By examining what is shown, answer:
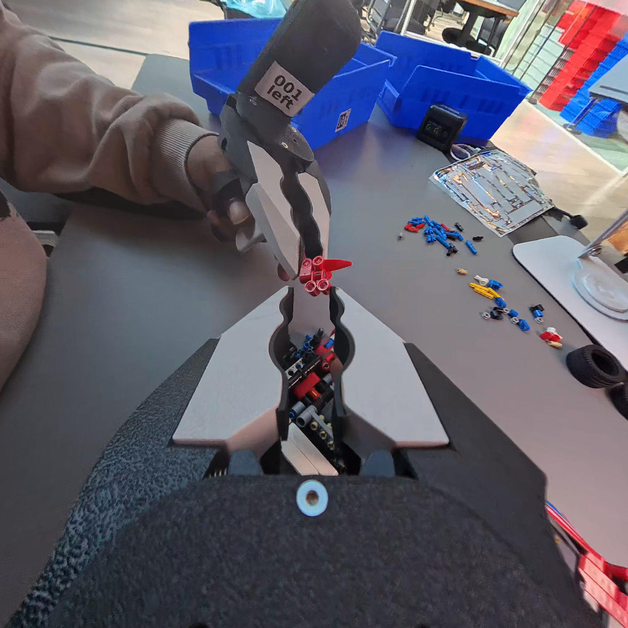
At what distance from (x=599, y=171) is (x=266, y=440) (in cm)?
436.5

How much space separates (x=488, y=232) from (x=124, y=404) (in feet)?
1.65

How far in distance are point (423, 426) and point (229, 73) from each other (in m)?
0.60

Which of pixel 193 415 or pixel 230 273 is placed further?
pixel 230 273

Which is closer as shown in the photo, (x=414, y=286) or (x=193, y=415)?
(x=193, y=415)

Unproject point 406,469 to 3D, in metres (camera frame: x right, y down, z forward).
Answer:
(0.022, 0.036, 0.062)

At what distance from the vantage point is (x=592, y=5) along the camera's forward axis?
10.469 feet

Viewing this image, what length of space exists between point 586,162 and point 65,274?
4.45 metres

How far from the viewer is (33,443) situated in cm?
16.9

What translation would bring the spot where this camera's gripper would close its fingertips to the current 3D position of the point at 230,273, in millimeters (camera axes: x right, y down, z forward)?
(-87, -27, 121)

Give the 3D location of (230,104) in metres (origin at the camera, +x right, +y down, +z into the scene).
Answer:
(-0.063, -0.158, 0.198)

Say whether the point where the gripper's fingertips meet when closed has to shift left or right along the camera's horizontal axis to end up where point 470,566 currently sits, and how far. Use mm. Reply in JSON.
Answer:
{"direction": "right", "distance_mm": 25}

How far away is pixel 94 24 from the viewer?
2.37 meters

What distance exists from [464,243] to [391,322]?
8.09 inches

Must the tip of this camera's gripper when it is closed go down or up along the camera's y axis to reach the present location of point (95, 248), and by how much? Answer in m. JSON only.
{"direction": "up", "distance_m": 0.050}

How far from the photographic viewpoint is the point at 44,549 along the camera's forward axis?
0.14 metres

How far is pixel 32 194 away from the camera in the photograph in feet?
1.01

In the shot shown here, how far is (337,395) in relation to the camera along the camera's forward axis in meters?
0.08

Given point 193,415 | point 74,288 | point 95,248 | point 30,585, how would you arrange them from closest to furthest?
point 193,415
point 30,585
point 74,288
point 95,248

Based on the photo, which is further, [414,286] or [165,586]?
[414,286]

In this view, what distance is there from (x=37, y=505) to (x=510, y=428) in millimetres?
350

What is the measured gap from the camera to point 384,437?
6.4 cm

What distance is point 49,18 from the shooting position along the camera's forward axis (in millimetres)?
2263

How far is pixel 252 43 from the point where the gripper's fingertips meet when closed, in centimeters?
54.6

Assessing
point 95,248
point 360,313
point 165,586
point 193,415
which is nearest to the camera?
point 165,586

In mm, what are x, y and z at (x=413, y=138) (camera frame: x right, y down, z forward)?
(210, -370, 555)

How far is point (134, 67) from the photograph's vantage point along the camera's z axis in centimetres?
210.2
